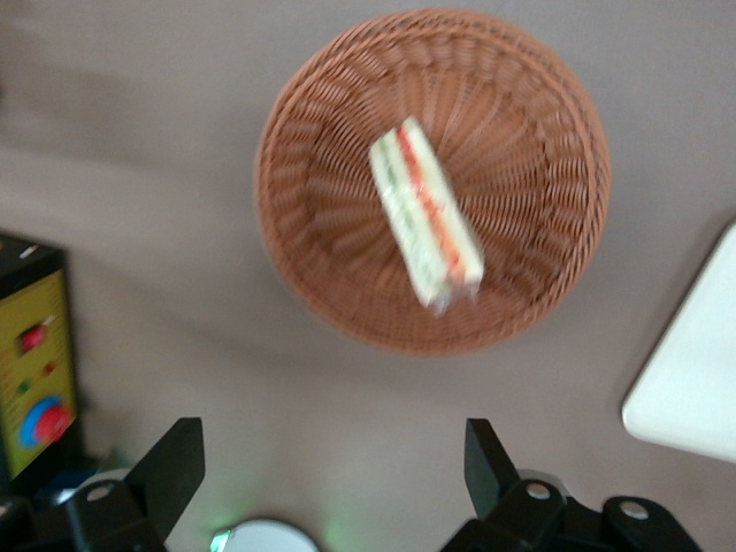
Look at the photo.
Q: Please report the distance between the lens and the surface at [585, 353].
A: 47.4 cm.
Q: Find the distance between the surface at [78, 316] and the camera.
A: 54.4 cm.
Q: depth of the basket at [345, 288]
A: 45.5 cm.
